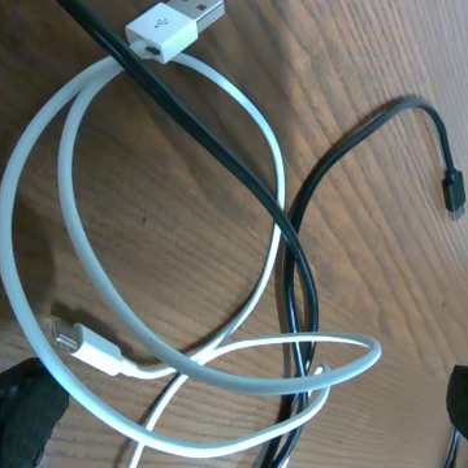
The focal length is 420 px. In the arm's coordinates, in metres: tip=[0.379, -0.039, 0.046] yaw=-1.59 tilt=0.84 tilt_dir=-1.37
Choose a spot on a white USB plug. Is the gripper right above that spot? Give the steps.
White USB plug: at (168, 26)
Where the gripper would land: (127, 306)
Gap right in the picture: about 0.009 m
Gap up in the picture: about 0.079 m
Picture right, in the arm's axes = (cos(yaw), sin(yaw)) = (cos(-1.59), sin(-1.59)) = (-0.019, -1.000)
Picture up, in the arm's axes = (-sin(yaw), cos(yaw)) = (1.000, -0.019)
Move = gap right * picture right + gap up * picture up = 0.009 * (-0.019, -1.000) + 0.079 * (1.000, -0.019) = (0.079, -0.011) m
Target = tip + move = (0.379, -0.039) + (0.079, -0.011) = (0.458, -0.050) m
Length of the move = sqrt(0.079^2 + (-0.011)^2) = 0.080 m
Lined up (within 0.02 m)? 0.080 >= 0.02, so no
